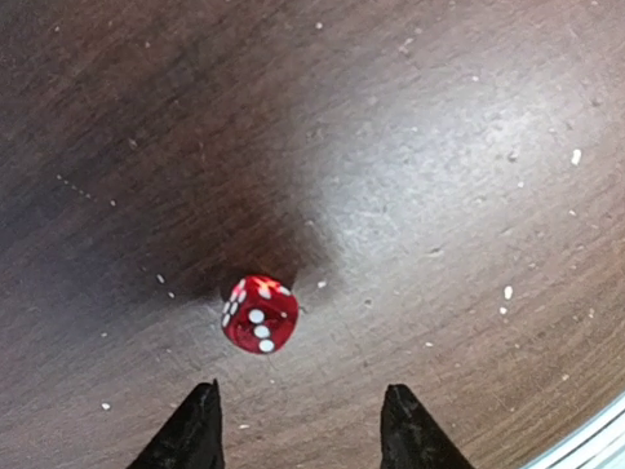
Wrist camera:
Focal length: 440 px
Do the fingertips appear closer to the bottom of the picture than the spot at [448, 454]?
No.

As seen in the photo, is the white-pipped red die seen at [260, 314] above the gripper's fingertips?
Yes.

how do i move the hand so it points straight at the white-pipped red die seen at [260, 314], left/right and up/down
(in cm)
The offset is 1.0 cm left and 1.3 cm up.

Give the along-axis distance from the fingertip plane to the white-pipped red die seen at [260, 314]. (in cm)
Roughly 1.8 cm.

